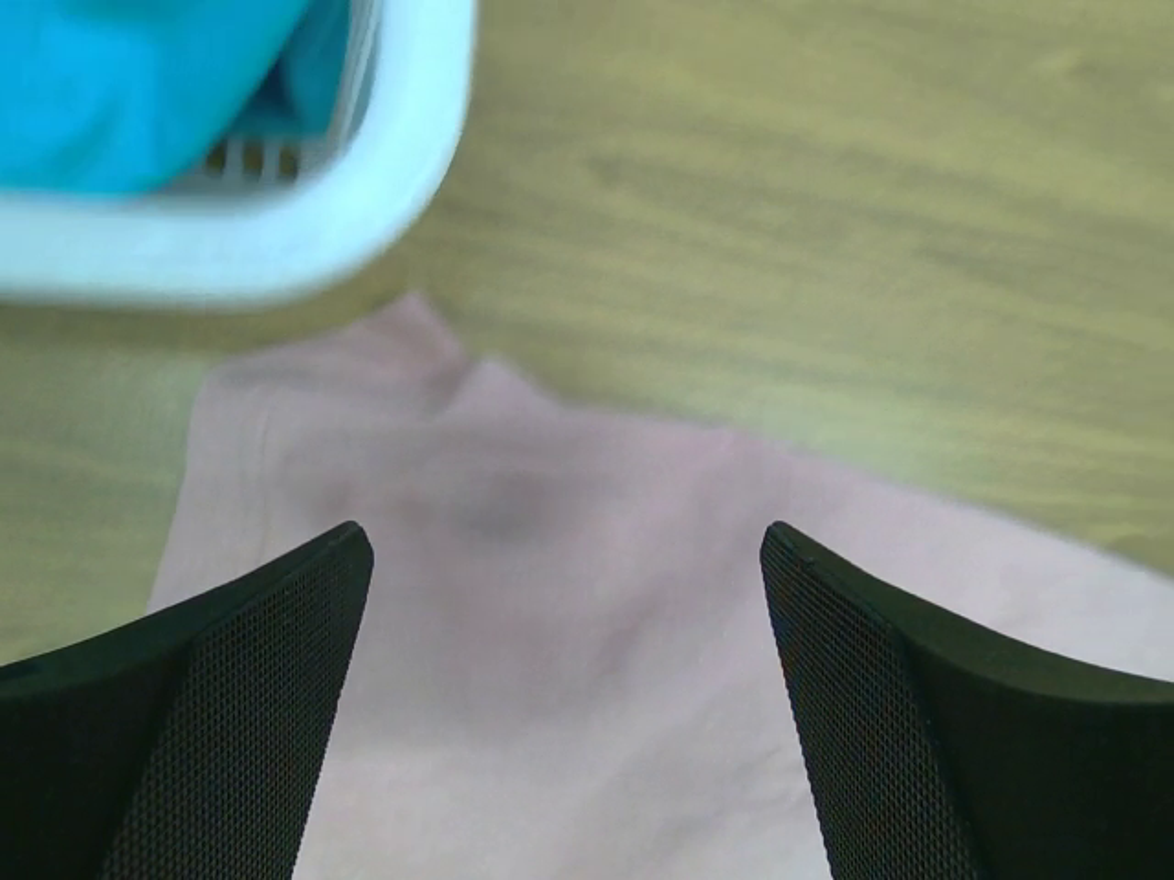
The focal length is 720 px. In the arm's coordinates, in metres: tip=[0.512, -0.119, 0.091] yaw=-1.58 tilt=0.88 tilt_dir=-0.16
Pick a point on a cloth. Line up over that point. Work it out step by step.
Cloth: pixel (564, 710)
Spot straight below the gripper: (527, 508)
Error right in the image: about 0.012 m
Error up in the image: about -0.064 m
Image right, in the arm's axes = (cos(yaw), sin(yaw)) = (cos(-1.58), sin(-1.58)) = (-0.009, -1.000)
Image up, in the arm's axes = (-sin(yaw), cos(yaw)) = (1.000, -0.009)
Move = error right * image right + error up * image up = 0.012 * (-0.009, -1.000) + (-0.064) * (1.000, -0.009) = (-0.064, -0.011) m
New position = tip + move = (0.512, -0.119) + (-0.064, -0.011) = (0.448, -0.130) m
Length of the move = sqrt((-0.064)^2 + (-0.011)^2) = 0.065 m
Lined up before the move (within 0.02 m)? 0.065 >= 0.02, so no
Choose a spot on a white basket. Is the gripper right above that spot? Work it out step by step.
White basket: pixel (243, 237)
Spot straight below the gripper: (527, 508)
Error right in the image: about -0.052 m
Error up in the image: about 0.051 m
Image right, in the arm's axes = (cos(yaw), sin(yaw)) = (cos(-1.58), sin(-1.58)) = (-0.009, -1.000)
Image up, in the arm's axes = (-sin(yaw), cos(yaw)) = (1.000, -0.009)
Move = error right * image right + error up * image up = -0.052 * (-0.009, -1.000) + 0.051 * (1.000, -0.009) = (0.051, 0.052) m
New position = tip + move = (0.512, -0.119) + (0.051, 0.052) = (0.563, -0.067) m
Length of the move = sqrt(0.051^2 + 0.052^2) = 0.073 m
Lined up (within 0.02 m)? 0.073 >= 0.02, so no
